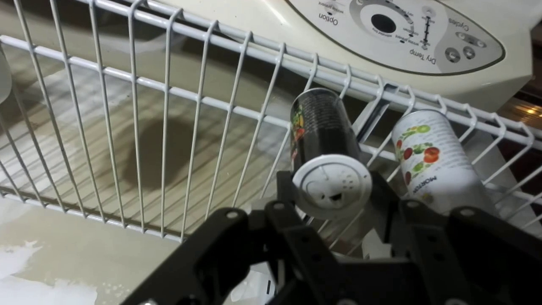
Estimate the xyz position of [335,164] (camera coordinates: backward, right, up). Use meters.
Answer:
(-0.149, 0.030, -0.005)

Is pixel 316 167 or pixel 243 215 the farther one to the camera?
pixel 316 167

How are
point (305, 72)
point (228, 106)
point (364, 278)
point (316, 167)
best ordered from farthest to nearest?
point (228, 106) → point (305, 72) → point (316, 167) → point (364, 278)

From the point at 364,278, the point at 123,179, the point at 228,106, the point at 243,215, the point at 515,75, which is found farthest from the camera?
the point at 123,179

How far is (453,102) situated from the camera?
0.24 m

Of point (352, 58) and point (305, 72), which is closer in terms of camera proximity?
point (305, 72)

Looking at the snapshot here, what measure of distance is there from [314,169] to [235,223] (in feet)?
0.18

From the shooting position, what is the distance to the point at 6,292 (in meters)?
0.35

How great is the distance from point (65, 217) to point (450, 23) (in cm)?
57.3

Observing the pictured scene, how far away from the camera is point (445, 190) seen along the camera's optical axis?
0.564 ft

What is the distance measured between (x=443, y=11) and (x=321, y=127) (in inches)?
14.32

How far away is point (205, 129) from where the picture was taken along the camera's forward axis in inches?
23.47

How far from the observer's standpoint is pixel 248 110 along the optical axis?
0.24 m

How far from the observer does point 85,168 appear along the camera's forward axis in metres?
0.48

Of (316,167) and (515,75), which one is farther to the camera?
(515,75)

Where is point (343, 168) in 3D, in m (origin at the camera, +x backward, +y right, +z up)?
(-0.149, 0.034, -0.007)

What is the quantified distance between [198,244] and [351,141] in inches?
3.79

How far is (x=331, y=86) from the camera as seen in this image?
0.23 metres

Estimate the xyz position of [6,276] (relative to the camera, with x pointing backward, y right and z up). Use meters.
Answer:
(-0.363, -0.311, -0.143)

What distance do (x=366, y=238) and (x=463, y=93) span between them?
0.770 ft

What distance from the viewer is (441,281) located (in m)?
0.08

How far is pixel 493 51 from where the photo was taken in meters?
0.42

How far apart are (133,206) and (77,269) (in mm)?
106
